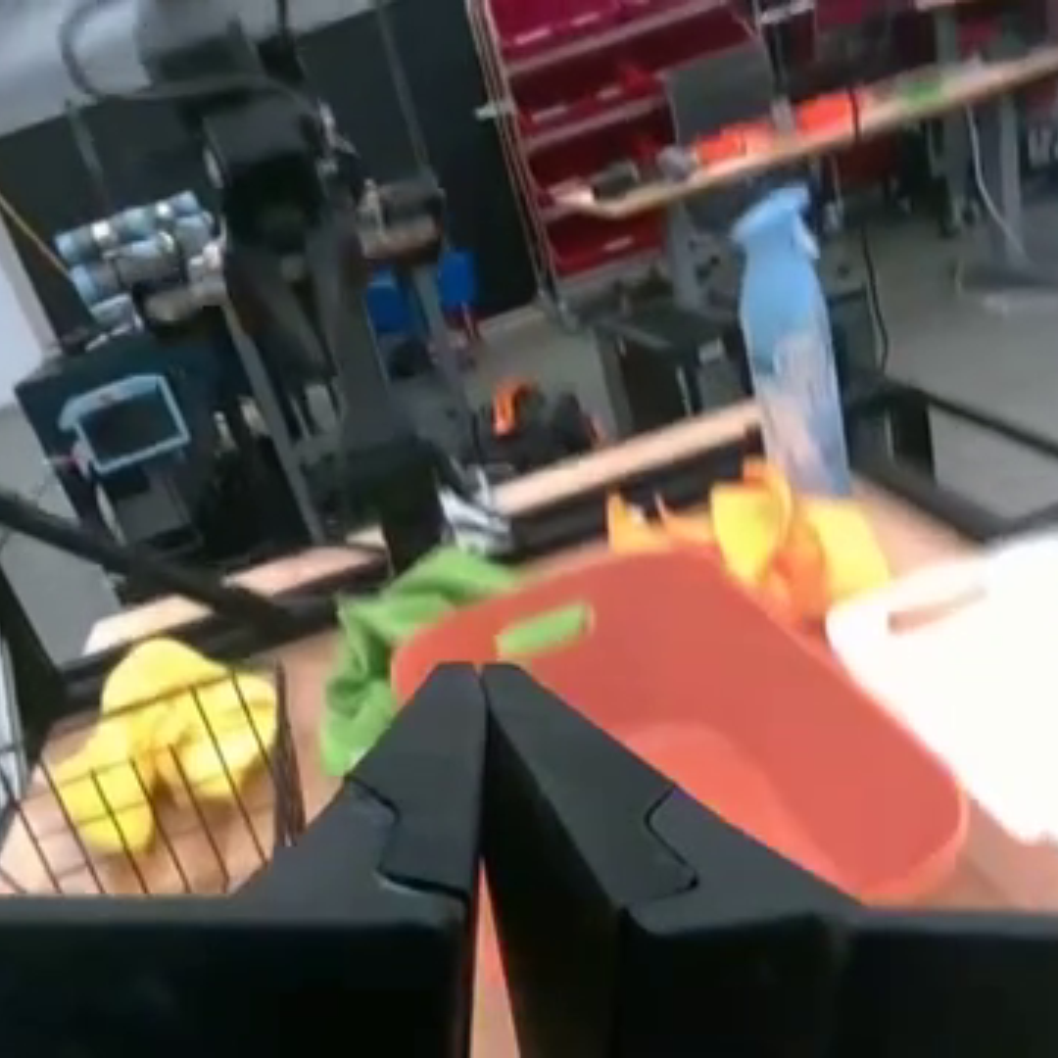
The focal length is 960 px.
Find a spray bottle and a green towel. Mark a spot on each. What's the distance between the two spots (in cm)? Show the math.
Spray bottle: at (780, 304), depth ≈ 68.3 cm
Green towel: at (454, 577), depth ≈ 74.2 cm
Offset in the image plane ≈ 30.4 cm
Depth offset = 74.2 - 68.3 = 5.9 cm
Total distance = sqrt(offset in the image plane^2 + depth offset^2) = sqrt(30.4^2 + 5.9^2) = 31.0 cm
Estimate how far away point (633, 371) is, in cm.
239.3
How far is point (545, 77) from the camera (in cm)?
391.3
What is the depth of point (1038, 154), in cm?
350.7
